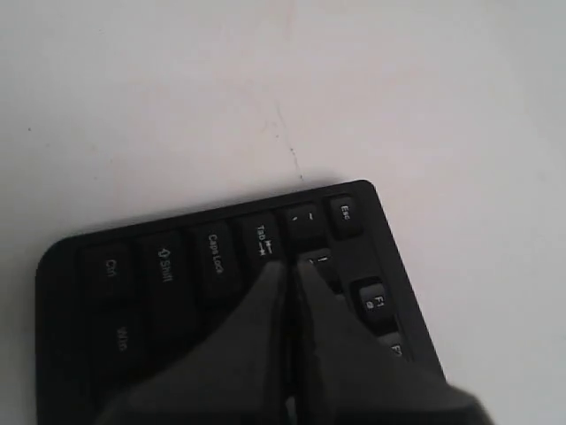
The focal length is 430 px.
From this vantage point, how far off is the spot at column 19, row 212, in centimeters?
It's about 17.5 centimeters away.

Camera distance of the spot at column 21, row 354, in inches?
6.2 inches from the camera.

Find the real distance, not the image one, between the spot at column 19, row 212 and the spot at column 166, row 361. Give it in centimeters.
About 8.5 centimeters, straight-line.

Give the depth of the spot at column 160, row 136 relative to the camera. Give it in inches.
That's 8.0 inches.

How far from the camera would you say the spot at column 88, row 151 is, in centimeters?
I'd estimate 19.2 centimeters.

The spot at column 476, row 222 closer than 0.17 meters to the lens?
No.

